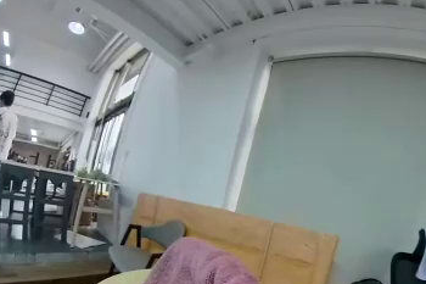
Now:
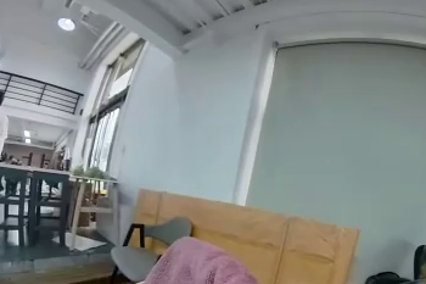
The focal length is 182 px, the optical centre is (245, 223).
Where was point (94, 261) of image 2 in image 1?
[92, 258]
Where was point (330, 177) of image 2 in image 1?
[316, 186]
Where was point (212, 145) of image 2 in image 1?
[207, 153]
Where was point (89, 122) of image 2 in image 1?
[95, 125]
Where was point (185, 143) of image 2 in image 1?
[183, 150]
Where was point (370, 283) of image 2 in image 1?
out of view
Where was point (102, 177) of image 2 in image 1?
[105, 179]
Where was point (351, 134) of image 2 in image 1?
[337, 145]
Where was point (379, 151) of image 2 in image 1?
[364, 161]
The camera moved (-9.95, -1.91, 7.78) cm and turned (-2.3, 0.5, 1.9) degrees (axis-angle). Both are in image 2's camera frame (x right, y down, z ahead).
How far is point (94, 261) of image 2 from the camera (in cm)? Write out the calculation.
Same point in image 1: (92, 258)
Lens distortion: too large to triangulate
Depth ≈ 152.9 cm
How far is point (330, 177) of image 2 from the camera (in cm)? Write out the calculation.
Same point in image 1: (316, 186)
Lens distortion: too large to triangulate
Depth ≈ 120.7 cm
